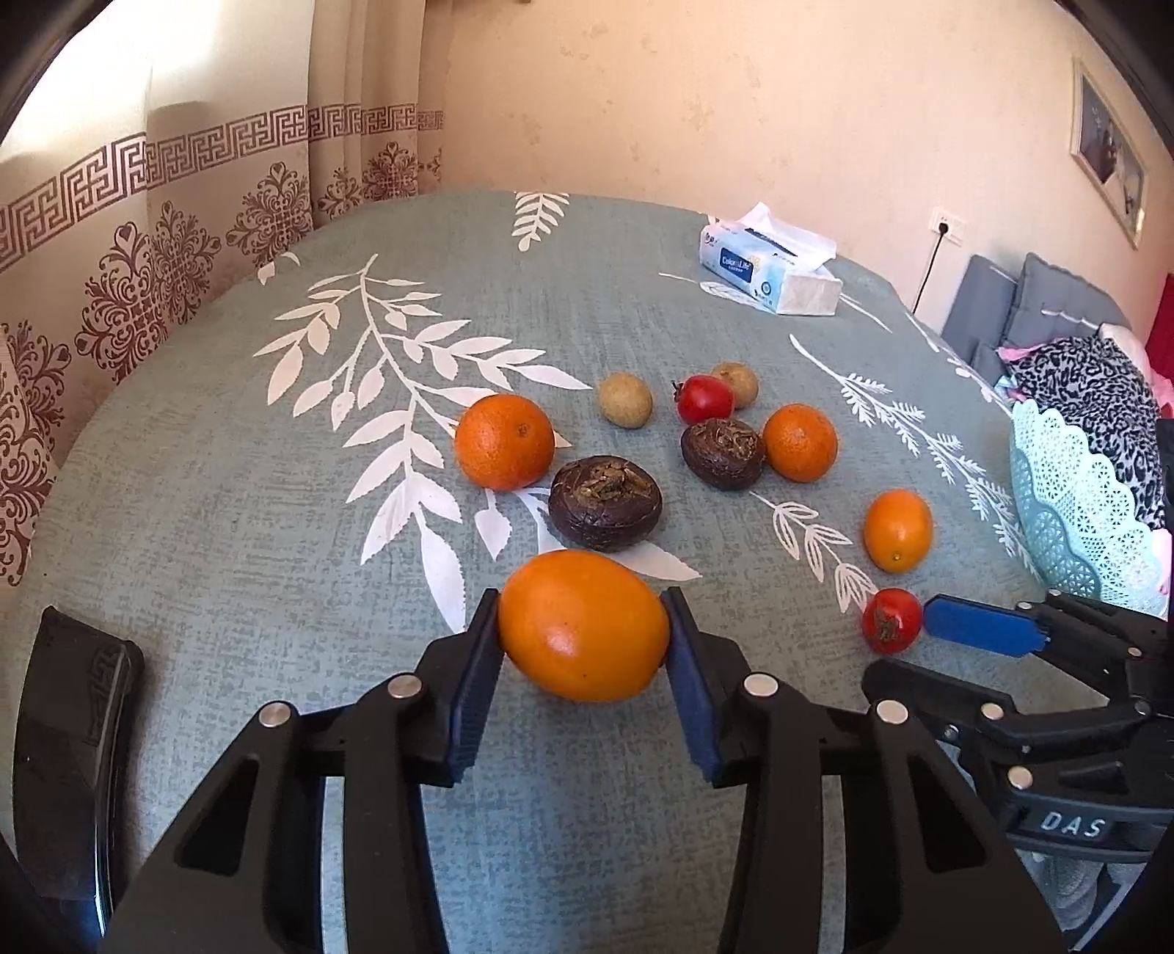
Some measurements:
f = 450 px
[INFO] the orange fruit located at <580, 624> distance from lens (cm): 9.7
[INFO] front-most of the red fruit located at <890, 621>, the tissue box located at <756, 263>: red fruit
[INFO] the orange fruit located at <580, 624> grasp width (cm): 4.2
